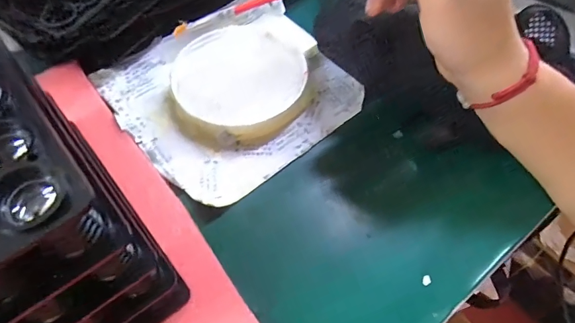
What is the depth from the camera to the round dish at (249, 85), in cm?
34.4
